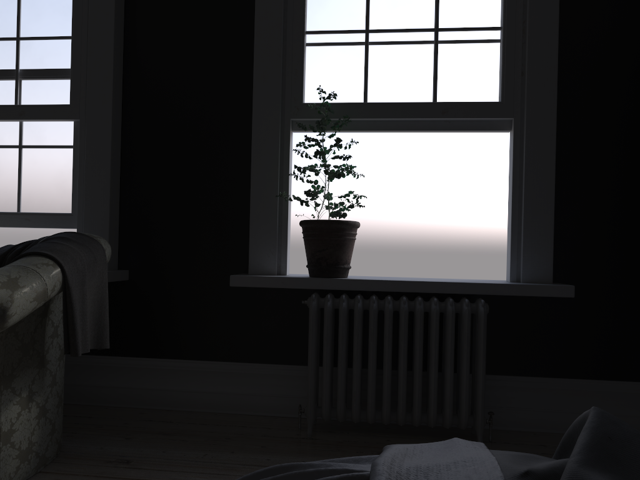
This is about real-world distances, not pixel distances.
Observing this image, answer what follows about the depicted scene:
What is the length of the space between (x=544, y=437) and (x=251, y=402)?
5.90 feet

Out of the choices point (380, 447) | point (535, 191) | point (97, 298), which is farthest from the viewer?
point (535, 191)

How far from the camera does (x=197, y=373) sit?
365cm

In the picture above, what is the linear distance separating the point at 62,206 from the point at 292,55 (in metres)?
1.84

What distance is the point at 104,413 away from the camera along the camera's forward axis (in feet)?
11.6

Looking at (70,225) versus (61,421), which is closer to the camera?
(61,421)

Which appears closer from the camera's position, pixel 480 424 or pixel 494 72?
pixel 480 424

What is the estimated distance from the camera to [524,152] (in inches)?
130

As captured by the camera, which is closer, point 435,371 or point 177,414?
point 435,371

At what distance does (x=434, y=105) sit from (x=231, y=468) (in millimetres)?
2360

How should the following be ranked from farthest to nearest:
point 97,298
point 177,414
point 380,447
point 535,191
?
point 177,414, point 535,191, point 380,447, point 97,298

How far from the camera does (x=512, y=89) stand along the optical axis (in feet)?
11.0

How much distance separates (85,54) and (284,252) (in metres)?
1.87

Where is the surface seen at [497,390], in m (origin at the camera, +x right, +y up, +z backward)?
(1.10, -0.86, -3.43)

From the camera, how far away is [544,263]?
10.8 feet

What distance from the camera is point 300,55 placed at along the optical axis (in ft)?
11.4

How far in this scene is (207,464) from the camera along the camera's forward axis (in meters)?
2.74

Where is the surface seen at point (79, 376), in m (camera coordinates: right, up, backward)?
(-1.63, -0.85, -3.74)

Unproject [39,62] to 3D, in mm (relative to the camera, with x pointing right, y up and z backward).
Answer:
(-1886, 1264, -3721)

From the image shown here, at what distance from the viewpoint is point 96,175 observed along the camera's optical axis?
11.8 ft

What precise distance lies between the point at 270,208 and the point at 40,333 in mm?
1497

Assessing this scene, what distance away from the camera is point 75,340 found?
238cm

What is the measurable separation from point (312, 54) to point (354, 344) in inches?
71.9
